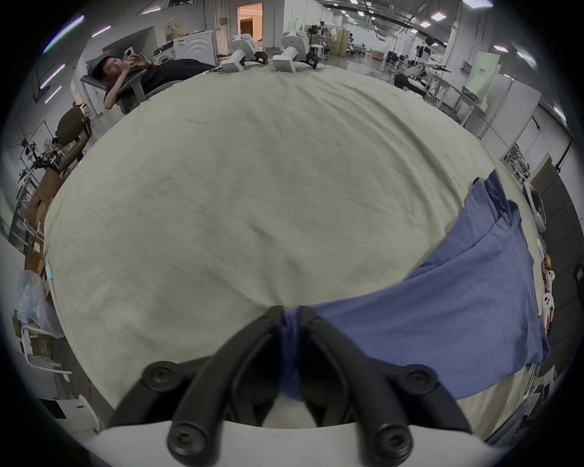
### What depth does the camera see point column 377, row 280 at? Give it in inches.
4.7

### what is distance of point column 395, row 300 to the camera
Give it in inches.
4.5

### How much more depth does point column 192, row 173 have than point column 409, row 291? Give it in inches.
1.8

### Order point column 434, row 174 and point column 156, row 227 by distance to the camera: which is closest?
point column 156, row 227

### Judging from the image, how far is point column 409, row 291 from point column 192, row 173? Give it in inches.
9.4

